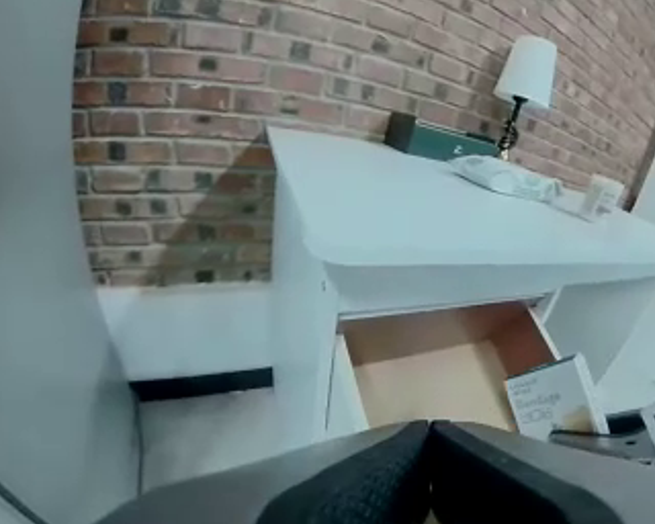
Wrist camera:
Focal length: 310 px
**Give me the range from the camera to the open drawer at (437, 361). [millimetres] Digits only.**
428

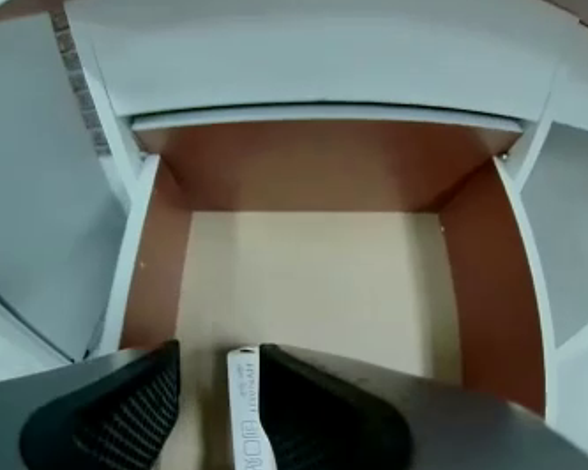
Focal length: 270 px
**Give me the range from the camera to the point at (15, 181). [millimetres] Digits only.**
348

